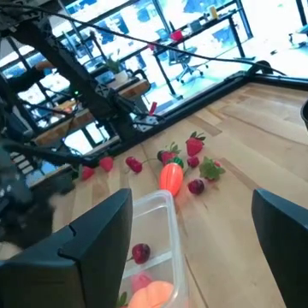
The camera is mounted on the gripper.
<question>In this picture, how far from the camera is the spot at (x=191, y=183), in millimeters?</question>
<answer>422 millimeters</answer>
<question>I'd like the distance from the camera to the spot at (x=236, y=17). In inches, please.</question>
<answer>140.2 inches</answer>
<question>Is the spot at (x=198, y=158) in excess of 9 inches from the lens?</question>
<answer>yes</answer>
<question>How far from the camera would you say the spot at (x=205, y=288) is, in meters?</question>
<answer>0.272 meters</answer>
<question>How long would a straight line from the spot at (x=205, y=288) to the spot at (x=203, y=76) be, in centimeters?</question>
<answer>351.7 centimeters</answer>
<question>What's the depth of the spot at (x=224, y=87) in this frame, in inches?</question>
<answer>30.2 inches</answer>
